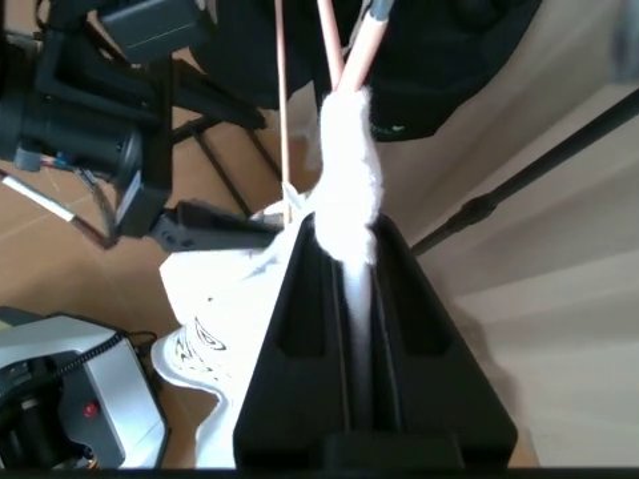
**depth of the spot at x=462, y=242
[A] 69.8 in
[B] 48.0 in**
B

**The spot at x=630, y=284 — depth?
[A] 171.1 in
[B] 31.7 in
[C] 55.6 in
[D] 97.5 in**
B

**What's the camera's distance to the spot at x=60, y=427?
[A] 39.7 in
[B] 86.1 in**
A

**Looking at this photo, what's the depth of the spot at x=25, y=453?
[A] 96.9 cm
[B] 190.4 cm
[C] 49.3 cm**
A

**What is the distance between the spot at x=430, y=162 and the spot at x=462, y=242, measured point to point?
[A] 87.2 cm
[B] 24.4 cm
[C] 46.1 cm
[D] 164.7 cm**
B

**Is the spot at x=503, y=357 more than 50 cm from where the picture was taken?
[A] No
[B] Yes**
B

